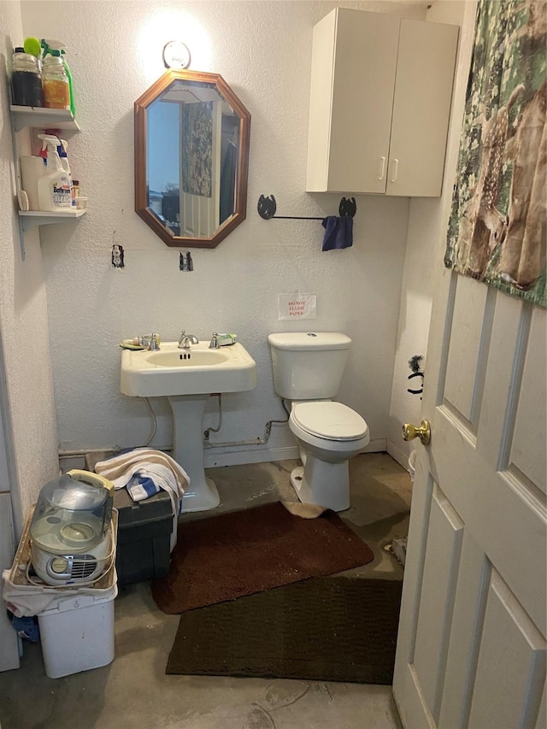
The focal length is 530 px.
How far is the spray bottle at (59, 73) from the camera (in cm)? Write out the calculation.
Endpoints: (54, 40), (59, 109)
Real span ≈ 24.7 cm
Apparent span = √((59 − 54)² + (109 − 40)²) = 69 px
Distance = focal length × real span ÷ apparent span = 530 × 24.7 ÷ 69 = 189.7 cm
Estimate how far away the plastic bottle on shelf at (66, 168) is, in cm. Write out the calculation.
Endpoints: (61, 138), (72, 206)
Real span ≈ 26.8 cm
Apparent span = √((72 − 61)² + (206 − 138)²) = 69 px
Distance = focal length × real span ÷ apparent span = 530 × 26.8 ÷ 69 = 205.9 cm
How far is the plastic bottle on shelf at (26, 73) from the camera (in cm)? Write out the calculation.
Endpoints: (22, 47), (25, 107)
Real span ≈ 19.6 cm
Apparent span = √((25 − 22)² + (107 − 47)²) = 60 px
Distance = focal length × real span ÷ apparent span = 530 × 19.6 ÷ 60 = 173.1 cm
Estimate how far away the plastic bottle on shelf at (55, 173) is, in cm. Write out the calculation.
Endpoints: (51, 135), (54, 212)
Real span ≈ 28.4 cm
Apparent span = √((54 − 51)² + (212 − 135)²) = 77 px
Distance = focal length × real span ÷ apparent span = 530 × 28.4 ÷ 77 = 195.5 cm
